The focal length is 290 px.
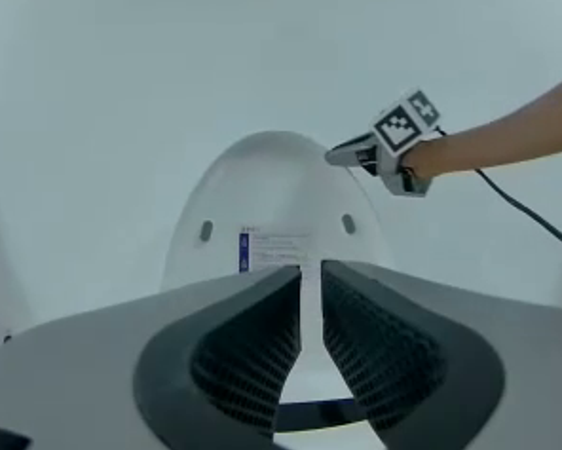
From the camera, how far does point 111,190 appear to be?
2.291 ft

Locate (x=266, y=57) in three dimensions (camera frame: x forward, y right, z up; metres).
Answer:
(0.603, -0.041, 0.393)

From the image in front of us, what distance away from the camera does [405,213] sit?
64.8 cm

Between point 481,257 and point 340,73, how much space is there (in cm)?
58.9

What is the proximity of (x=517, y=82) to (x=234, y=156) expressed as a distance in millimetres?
774

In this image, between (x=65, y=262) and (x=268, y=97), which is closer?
(x=268, y=97)

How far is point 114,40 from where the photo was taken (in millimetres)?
624

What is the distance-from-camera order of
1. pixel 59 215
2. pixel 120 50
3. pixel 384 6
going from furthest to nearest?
pixel 59 215 → pixel 120 50 → pixel 384 6

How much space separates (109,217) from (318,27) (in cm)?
72.3

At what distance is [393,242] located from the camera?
0.66 m

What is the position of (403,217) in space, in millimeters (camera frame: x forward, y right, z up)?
(650, 284, 7)

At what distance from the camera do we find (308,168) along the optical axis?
1.960 ft

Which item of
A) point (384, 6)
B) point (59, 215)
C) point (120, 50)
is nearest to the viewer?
point (384, 6)

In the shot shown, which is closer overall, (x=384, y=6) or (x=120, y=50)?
(x=384, y=6)

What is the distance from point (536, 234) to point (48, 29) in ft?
5.15

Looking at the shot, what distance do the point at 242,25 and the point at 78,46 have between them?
0.50 m

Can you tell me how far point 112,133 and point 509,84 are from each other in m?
1.07

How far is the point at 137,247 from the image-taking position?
0.72 metres

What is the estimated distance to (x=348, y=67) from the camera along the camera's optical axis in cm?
59.2

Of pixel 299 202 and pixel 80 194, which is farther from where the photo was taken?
pixel 80 194

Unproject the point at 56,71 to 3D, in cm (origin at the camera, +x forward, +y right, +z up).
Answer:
(65.3, -68.4, 39.0)

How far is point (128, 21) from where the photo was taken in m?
0.61

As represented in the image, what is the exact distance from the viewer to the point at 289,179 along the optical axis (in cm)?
59.7
